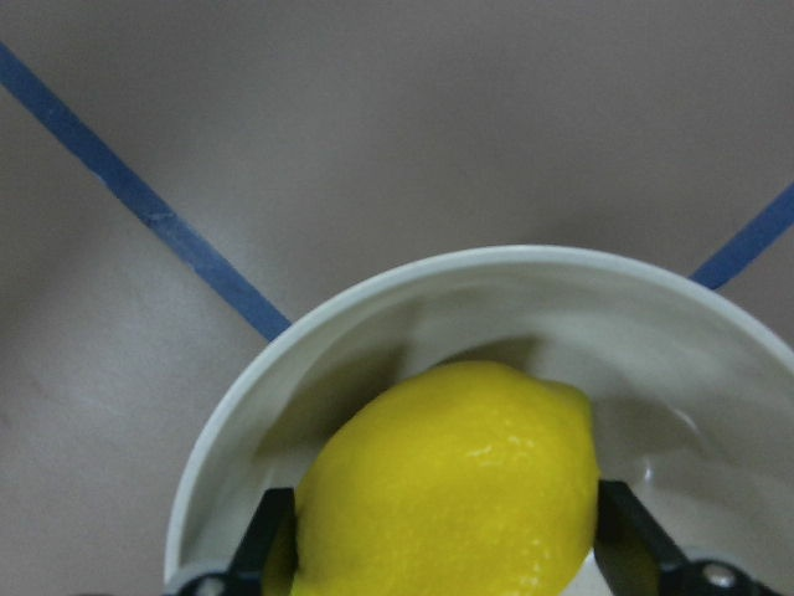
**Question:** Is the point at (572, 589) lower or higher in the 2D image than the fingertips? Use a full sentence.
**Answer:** In the 2D image, the point at (572, 589) appears lower than the fingertips.

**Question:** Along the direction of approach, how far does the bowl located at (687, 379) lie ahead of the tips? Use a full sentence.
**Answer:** Counting only the direction the gripper points, the bowl located at (687, 379) is ahead of the jaw tips by 2.5 centimetres.

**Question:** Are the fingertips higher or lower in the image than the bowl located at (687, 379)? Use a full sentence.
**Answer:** The fingertips are lower in the image.

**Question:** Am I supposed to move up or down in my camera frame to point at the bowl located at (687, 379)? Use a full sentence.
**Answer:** For the jaws to point directly at the bowl located at (687, 379), the camera frame direction is up.

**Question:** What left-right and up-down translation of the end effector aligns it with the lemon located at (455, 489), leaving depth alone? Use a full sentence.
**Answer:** The sideways and vertical offset from the gripper's axis to the lemon located at (455, 489) is 0.1 centimetres to the right and 1.7 centimetres up.

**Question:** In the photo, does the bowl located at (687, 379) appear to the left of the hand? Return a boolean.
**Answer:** false

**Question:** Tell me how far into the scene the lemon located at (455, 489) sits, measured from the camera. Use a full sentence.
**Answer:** The range from the camera to the lemon located at (455, 489) is 13.3 centimetres.

